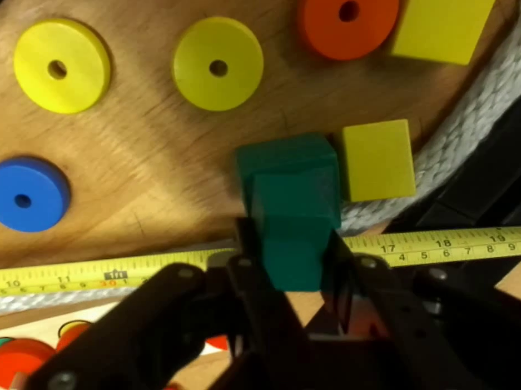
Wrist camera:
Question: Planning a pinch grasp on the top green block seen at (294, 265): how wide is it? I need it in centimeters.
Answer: 2.6

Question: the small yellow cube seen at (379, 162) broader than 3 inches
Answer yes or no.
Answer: no

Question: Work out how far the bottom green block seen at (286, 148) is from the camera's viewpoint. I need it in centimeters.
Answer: 17.7

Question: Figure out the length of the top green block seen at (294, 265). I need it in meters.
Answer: 0.044

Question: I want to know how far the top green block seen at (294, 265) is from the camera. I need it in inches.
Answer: 5.8

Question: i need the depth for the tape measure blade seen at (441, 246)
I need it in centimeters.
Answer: 18.7

